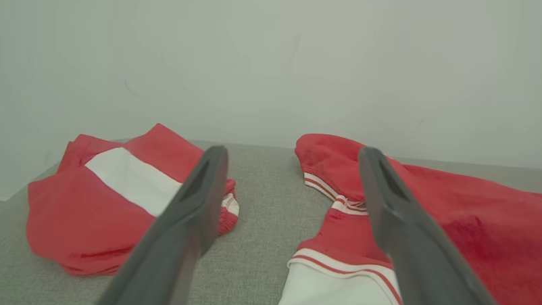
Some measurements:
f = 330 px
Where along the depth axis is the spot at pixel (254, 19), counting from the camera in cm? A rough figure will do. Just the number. 59
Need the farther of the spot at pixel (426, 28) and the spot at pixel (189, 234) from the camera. spot at pixel (426, 28)
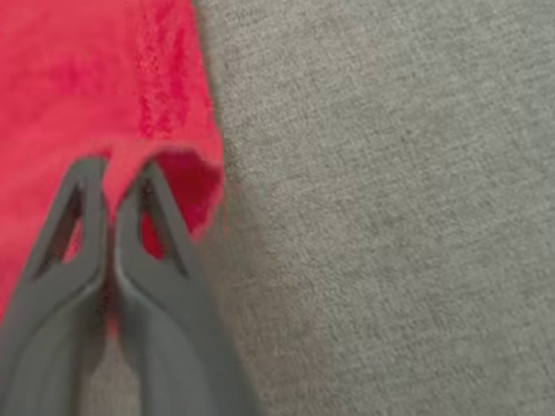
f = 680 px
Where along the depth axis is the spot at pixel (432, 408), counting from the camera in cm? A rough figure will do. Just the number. 15
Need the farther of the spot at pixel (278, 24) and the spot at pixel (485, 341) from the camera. spot at pixel (278, 24)
